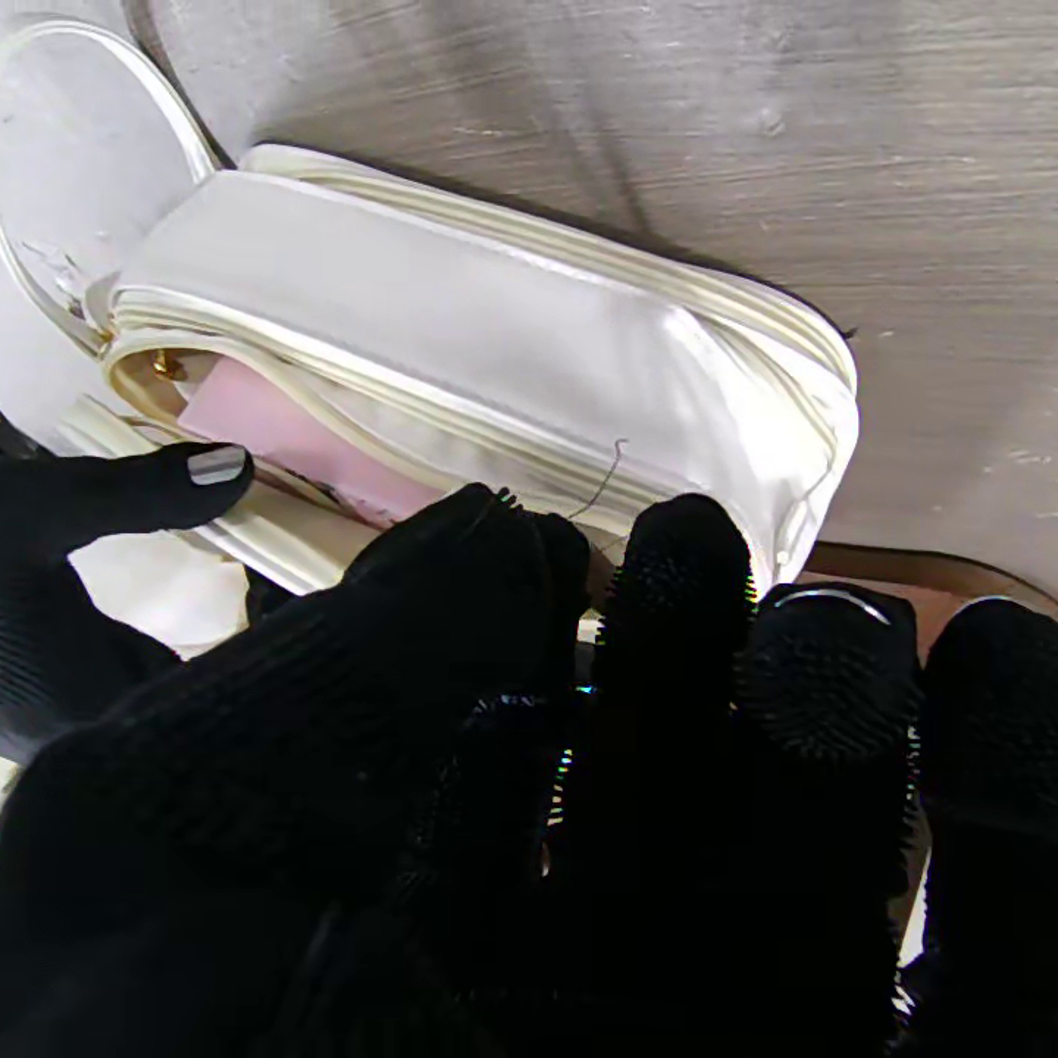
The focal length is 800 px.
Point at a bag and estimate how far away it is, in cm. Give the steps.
Pixel: (463, 343)
Endpoints: (285, 585), (437, 192)
Size in pixels = sqrt((437 - 285)^2 + (585 - 192)^2) = 421 px
True size ≈ 13.0 cm
Depth = focal length * true size / size in pixels = 800 * 13.0 / 421 = 24.7 cm
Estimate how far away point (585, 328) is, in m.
0.231
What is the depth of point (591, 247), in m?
0.234
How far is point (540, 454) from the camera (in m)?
0.229
